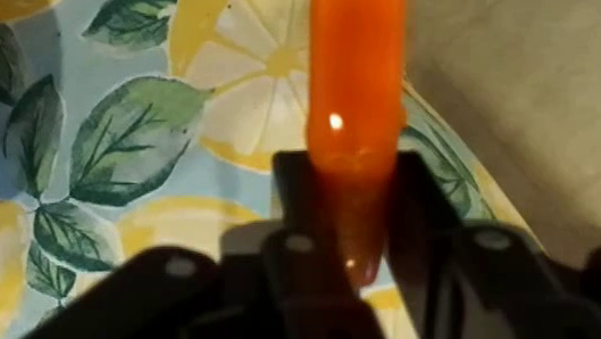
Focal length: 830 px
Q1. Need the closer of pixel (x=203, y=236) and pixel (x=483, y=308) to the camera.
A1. Pixel (x=483, y=308)

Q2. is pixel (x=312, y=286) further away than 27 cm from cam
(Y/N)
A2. N

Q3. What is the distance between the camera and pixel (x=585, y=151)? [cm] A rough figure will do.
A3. 102 cm

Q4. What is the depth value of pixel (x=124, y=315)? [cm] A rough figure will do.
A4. 11 cm

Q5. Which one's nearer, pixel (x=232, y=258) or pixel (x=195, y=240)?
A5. Pixel (x=232, y=258)

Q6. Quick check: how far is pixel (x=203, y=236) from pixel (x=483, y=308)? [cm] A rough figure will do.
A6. 19 cm

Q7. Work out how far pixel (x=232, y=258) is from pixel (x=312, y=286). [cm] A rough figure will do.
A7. 2 cm

